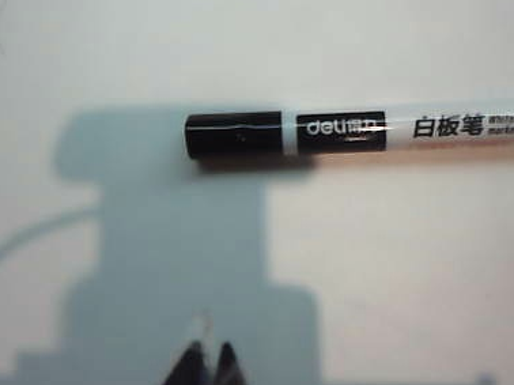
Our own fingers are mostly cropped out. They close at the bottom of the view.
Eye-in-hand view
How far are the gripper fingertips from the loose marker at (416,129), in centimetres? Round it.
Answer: I'd put it at 12 cm.
